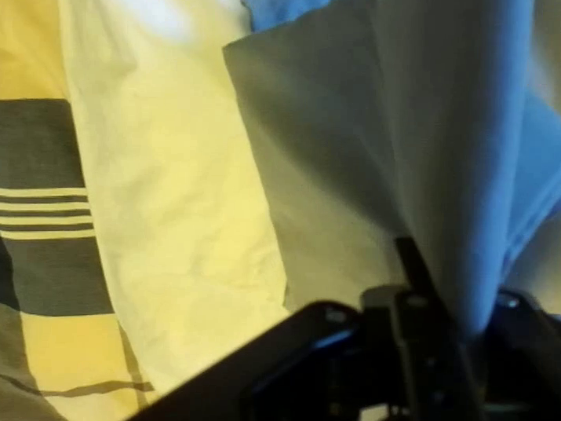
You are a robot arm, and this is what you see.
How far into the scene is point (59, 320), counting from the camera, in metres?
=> 0.444 m
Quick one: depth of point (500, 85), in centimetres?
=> 11.8 cm
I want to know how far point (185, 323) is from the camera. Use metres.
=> 0.398 m
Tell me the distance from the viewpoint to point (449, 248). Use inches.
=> 5.1 in
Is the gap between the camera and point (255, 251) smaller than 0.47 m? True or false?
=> True
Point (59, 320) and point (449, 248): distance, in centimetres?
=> 38.2 cm
